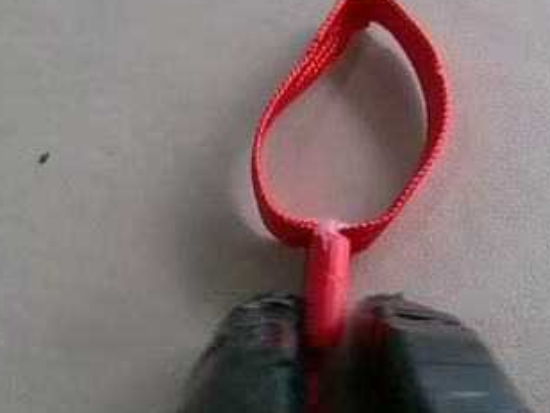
Give a pixel on the red keychain, and its distance along the optical axis in centimeters. Write 'not visible' for anything that's not in the picture. (352,126), 12cm
Depth of pixel (540,111) from the viewer? (in centimeters) Roughly is fine. Digits only. 12
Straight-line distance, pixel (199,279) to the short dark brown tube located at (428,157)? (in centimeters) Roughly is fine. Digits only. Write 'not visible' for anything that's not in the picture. not visible
How far does pixel (386,231) sit from pixel (58,278)? (in centimeters) Roughly is fine. Digits only. 5
